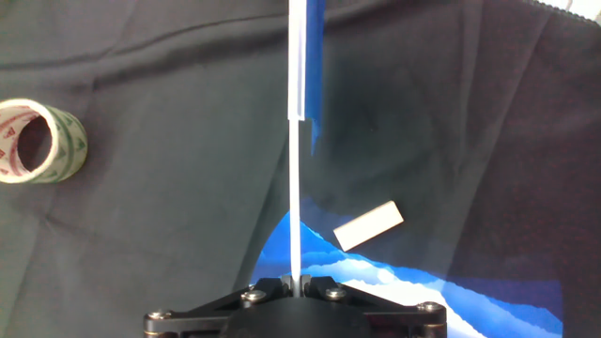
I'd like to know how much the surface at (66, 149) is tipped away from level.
Around 88 deg.
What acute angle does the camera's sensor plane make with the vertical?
Around 88 deg.
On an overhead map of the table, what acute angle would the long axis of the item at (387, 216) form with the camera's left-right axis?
Around 26 deg.
